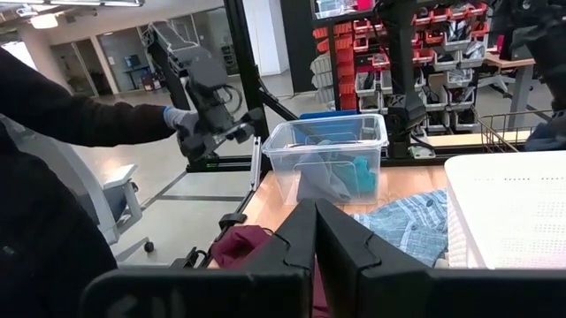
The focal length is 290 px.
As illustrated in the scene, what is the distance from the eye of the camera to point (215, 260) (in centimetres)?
53.3

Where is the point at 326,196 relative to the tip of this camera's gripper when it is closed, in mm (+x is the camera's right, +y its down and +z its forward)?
(84, 60, 524)

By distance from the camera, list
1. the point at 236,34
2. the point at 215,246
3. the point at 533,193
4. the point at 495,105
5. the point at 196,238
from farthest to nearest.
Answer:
the point at 495,105
the point at 196,238
the point at 236,34
the point at 215,246
the point at 533,193

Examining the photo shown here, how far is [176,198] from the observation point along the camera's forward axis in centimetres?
256.6

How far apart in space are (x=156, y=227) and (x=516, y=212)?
2.300m

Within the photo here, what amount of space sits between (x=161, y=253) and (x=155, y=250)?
0.082 meters

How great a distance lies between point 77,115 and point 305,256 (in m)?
0.614

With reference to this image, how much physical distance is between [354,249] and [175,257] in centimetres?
199.2

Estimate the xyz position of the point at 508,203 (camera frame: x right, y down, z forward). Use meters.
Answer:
(0.236, 0.045, 0.298)

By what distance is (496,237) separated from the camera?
314mm

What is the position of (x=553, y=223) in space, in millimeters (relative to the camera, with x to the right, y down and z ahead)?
(279, 64, 293)

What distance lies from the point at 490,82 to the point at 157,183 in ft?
13.829

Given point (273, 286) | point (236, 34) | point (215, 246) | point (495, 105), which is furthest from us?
point (495, 105)

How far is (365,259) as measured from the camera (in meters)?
0.060

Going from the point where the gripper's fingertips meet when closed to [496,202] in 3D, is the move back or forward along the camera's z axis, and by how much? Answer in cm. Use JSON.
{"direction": "forward", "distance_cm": 19.1}

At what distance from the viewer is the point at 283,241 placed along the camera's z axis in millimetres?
70

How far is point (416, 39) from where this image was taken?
6.736 ft

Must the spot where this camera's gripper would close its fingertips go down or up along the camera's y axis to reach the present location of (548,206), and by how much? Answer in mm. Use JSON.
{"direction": "down", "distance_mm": 28}

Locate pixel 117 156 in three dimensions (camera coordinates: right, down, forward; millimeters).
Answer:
(-2263, -58, 3840)

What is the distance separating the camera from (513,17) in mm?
431

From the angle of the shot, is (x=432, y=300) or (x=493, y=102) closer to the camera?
(x=432, y=300)

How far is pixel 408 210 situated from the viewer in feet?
1.515

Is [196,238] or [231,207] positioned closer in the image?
[196,238]

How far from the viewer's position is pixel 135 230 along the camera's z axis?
2194 mm

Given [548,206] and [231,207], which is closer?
[548,206]

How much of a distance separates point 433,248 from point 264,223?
1.112 feet

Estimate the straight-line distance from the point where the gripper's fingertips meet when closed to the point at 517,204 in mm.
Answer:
300
